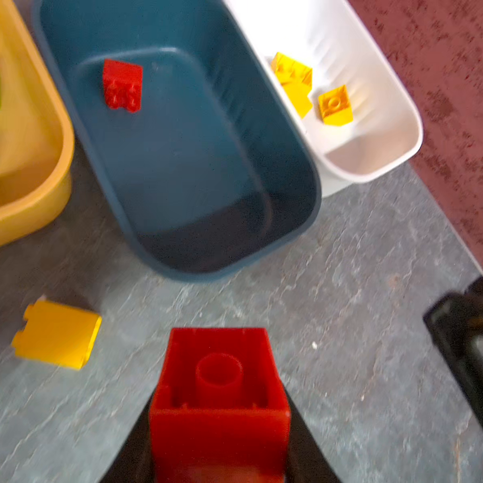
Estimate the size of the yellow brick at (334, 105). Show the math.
Actual size ≈ 4.1 cm
Edge pixels: (330, 91), (340, 125)
Size in pixels = √((340 - 330)² + (125 - 91)²) = 35 px
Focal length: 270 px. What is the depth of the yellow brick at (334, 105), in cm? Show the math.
Distance from the camera = focal length · actual size / size in pixels = 270 · 4.1 / 35 = 31.6 cm
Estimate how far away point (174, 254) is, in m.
0.236
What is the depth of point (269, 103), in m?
0.242
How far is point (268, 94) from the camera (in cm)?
24.0
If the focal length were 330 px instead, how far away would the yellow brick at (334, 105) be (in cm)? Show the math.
Distance from the camera = focal length · actual size / size in pixels = 330 · 4.1 / 35 = 38.7 cm
